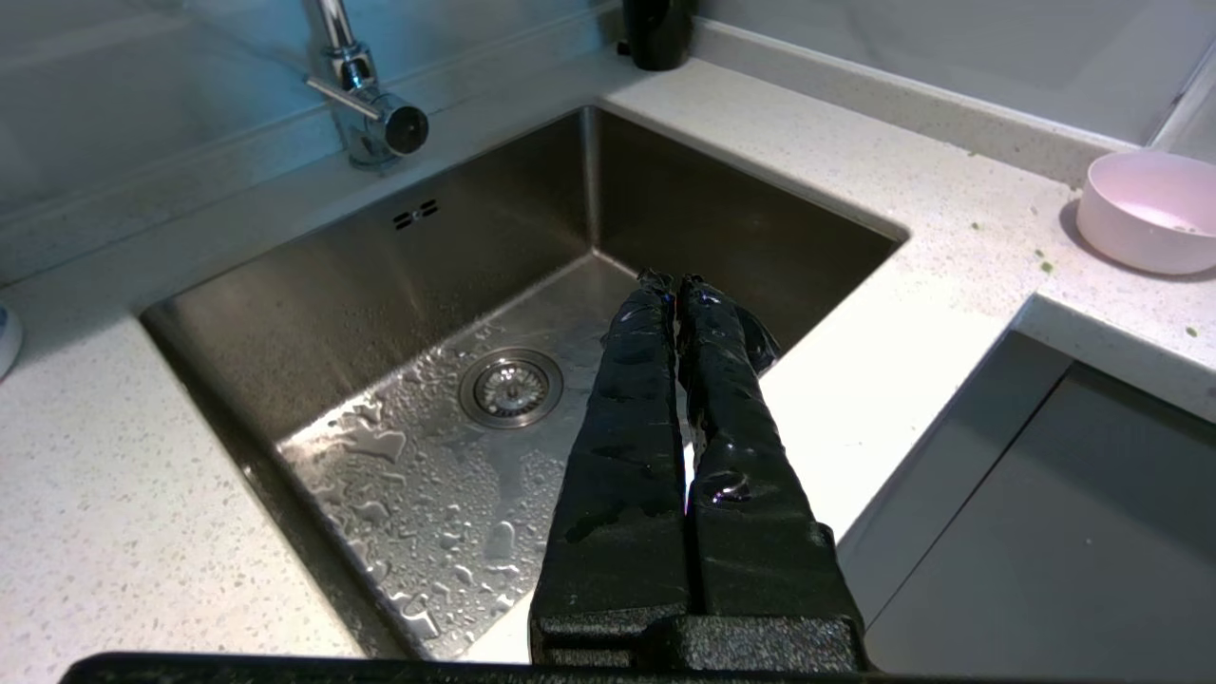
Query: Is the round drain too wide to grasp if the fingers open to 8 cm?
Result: yes
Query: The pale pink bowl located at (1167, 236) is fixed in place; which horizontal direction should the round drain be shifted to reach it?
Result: right
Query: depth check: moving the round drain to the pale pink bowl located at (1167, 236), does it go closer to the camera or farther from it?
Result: closer
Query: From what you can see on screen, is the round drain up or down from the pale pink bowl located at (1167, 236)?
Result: down
